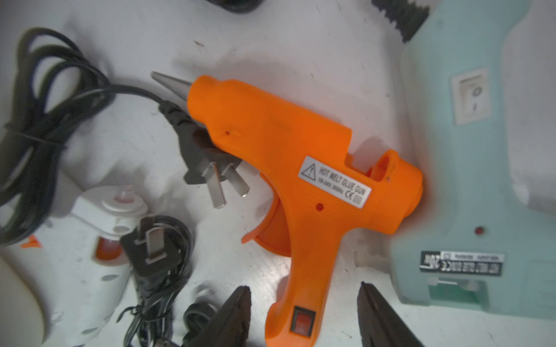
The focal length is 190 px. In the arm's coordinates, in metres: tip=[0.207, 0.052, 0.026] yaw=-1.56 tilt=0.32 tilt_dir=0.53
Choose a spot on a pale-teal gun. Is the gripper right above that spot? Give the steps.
Pale-teal gun: pixel (469, 180)
Spot straight below the gripper: (292, 289)
Gap right in the image ≈ 0.066 m
Gap up in the image ≈ 0.054 m
Image right, in the arm's axes = (cos(yaw), sin(yaw)) = (cos(-1.56), sin(-1.56)) = (0.011, -1.000)
Image up, in the arm's axes = (-sin(yaw), cos(yaw)) = (1.000, 0.011)
Move = gap right × image right + gap up × image up = 0.066 × (0.011, -1.000) + 0.054 × (1.000, 0.011) = (0.055, -0.065) m
New position = tip + move = (0.207, 0.052) + (0.055, -0.065) = (0.262, -0.013) m
Distance to move = √(0.055² + (-0.065)²) = 0.085 m
Lined up (within 0.02 m)? 0.085 ≥ 0.02, so no
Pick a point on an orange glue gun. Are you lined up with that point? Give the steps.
Orange glue gun: pixel (301, 168)
Spot straight below the gripper: (292, 289)
Gap right in the image ≈ 0.004 m
Gap up in the image ≈ 0.057 m
Image right, in the arm's axes = (cos(yaw), sin(yaw)) = (cos(-1.56), sin(-1.56)) = (0.011, -1.000)
Image up, in the arm's axes = (-sin(yaw), cos(yaw)) = (1.000, 0.011)
Move = gap right × image right + gap up × image up = 0.004 × (0.011, -1.000) + 0.057 × (1.000, 0.011) = (0.057, -0.003) m
New position = tip + move = (0.207, 0.052) + (0.057, -0.003) = (0.264, 0.049) m
Distance to move = √(0.057² + (-0.003)²) = 0.057 m
Lined up (within 0.02 m)? 0.057 ≥ 0.02, so no
